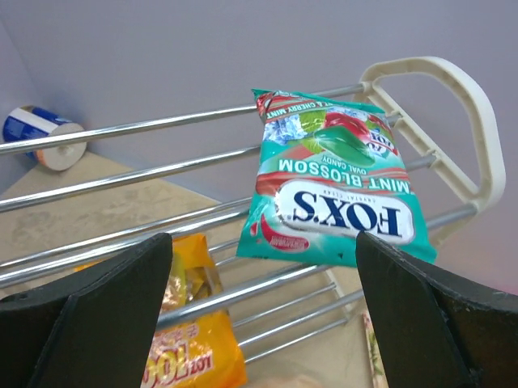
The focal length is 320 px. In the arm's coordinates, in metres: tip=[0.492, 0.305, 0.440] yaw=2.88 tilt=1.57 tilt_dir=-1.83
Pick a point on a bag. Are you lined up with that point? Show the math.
Bag: pixel (332, 182)
Where the gripper would land if it went straight down: (251, 294)
Offset right in the picture: about 0.049 m
Offset up in the picture: about 0.064 m
Picture right, in the arm's axes = (cos(yaw), sin(yaw)) = (cos(2.88), sin(2.88)) = (-0.966, 0.259)
Picture up, in the arm's axes = (-sin(yaw), cos(yaw)) = (-0.259, -0.966)
Move = offset right * picture right + offset up * picture up = 0.049 * (-0.966, 0.259) + 0.064 * (-0.259, -0.966) = (-0.064, -0.049) m
Target = tip + move = (0.492, 0.305) + (-0.064, -0.049) = (0.428, 0.256) m
Length of the move = sqrt((-0.064)^2 + (-0.049)^2) = 0.081 m
Lined up (within 0.02 m)? 0.081 >= 0.02, so no
